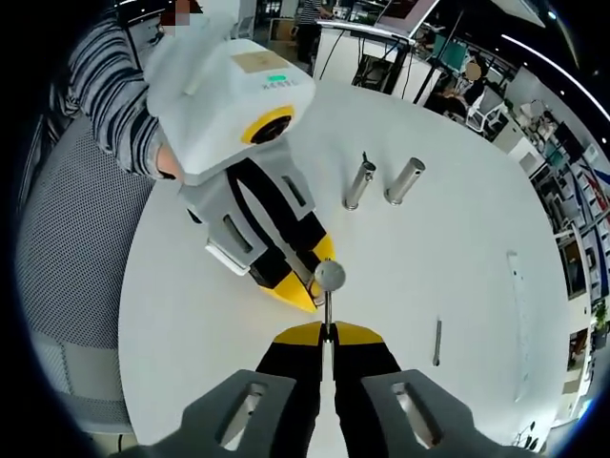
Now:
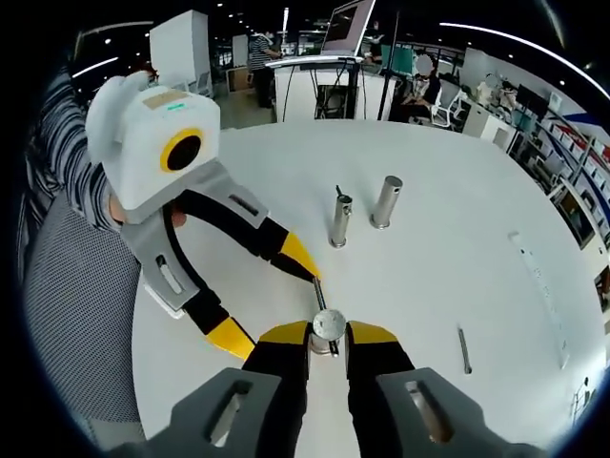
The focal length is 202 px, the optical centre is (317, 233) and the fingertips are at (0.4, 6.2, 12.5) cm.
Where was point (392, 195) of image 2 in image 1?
[412, 176]
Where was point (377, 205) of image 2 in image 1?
[396, 182]
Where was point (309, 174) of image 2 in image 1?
[338, 135]
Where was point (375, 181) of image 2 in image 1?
[397, 159]
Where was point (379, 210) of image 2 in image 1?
[396, 186]
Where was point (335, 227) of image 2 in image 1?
[352, 190]
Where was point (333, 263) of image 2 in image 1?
[342, 223]
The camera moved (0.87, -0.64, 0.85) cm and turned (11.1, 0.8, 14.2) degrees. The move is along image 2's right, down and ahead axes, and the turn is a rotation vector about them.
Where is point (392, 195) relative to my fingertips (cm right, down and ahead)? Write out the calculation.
Match in image 1: (412, 176)
Lens distortion: too large to triangulate
Depth ≈ 19.7 cm
Right of the camera ≈ 7.8 cm
Down from the camera ≈ -3.9 cm
From the fingertips = (right, down, depth) - fingertips = (7.8, -3.9, 19.7) - (0.4, 6.2, 12.5) = (7.4, -10.1, 7.2) cm
Is that point where the fingertips would close? no
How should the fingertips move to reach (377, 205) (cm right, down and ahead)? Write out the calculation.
Match in image 1: (396, 182)
Lens distortion: small
Without the rotation = (396, 182) rotated by (-11.1, -0.8, -14.2) degrees = (380, 205)
Shift in x = 380 - 377 = 3 px, too small to triangulate
Depth ≈ 22.0 cm
Right of the camera ≈ 6.9 cm
Down from the camera ≈ -3.1 cm
From the fingertips = (right, down, depth) - fingertips = (6.9, -3.1, 22.0) - (0.4, 6.2, 12.5) = (6.5, -9.3, 9.5) cm
Is that point where the fingertips would close? no
